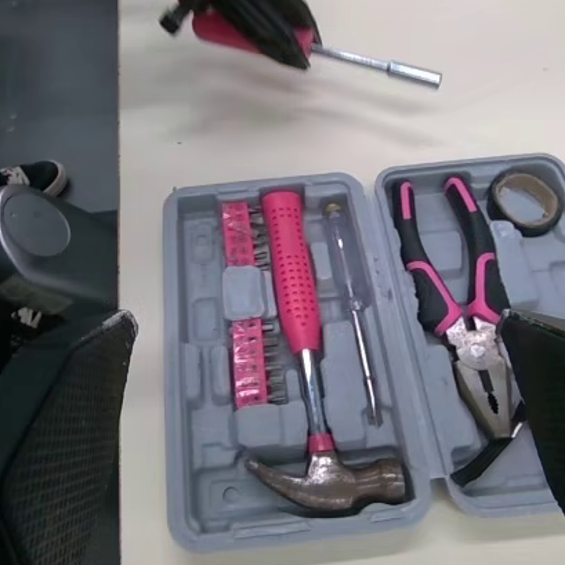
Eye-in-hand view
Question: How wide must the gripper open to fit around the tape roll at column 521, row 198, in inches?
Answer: 1.7

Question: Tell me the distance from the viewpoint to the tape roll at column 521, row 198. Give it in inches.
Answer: 12.8

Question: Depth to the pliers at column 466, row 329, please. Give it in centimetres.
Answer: 28.2

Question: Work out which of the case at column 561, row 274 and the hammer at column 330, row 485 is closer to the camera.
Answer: hammer

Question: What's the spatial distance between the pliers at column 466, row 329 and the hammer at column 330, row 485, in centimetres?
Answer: 10.7

